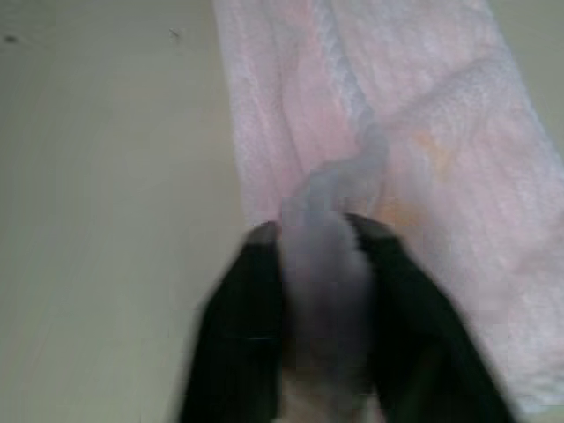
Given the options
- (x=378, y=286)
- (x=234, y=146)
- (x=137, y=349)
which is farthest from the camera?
(x=234, y=146)

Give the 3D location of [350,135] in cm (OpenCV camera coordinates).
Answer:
(2.9, -3.0, 13.8)

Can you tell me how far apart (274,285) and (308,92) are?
0.353 feet

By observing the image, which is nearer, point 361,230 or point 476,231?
point 361,230

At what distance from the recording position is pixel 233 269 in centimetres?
6.6

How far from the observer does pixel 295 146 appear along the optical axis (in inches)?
5.43

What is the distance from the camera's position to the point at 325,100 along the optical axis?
14.6 centimetres

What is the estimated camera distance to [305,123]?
14.2 cm

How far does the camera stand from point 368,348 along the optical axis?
2.55 inches

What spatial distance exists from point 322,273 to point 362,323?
12 mm

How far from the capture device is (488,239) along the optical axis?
0.442ft

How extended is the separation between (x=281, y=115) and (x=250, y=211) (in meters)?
0.044

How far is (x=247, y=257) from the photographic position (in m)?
0.068

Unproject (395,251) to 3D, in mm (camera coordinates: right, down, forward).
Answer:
(23, 8, 68)

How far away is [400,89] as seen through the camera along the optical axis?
6.15 inches

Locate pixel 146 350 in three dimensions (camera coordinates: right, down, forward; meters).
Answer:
(-0.040, 0.043, 0.106)

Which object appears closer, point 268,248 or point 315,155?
point 268,248

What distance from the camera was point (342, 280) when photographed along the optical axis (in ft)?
0.216

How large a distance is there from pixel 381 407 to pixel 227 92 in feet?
0.420

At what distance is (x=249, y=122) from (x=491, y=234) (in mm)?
106

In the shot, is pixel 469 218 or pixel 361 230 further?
pixel 469 218

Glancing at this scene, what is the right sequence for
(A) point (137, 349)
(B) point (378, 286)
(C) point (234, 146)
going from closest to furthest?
(B) point (378, 286) < (A) point (137, 349) < (C) point (234, 146)

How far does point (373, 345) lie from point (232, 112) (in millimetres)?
109
